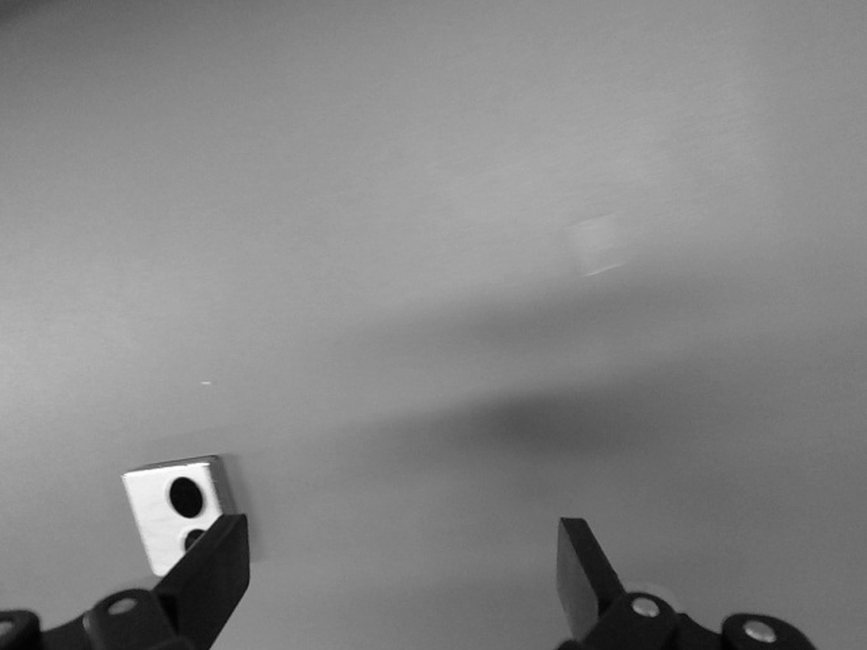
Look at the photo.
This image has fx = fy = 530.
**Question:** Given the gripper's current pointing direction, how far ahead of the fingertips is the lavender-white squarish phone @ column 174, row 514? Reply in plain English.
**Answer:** The forward distance from the fingertips along the gripper's axis to the lavender-white squarish phone @ column 174, row 514 is 0.206 m.

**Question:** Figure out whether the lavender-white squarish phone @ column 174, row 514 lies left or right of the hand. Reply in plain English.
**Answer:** Aligning the TCP with the lavender-white squarish phone @ column 174, row 514 requires a shift to the left.

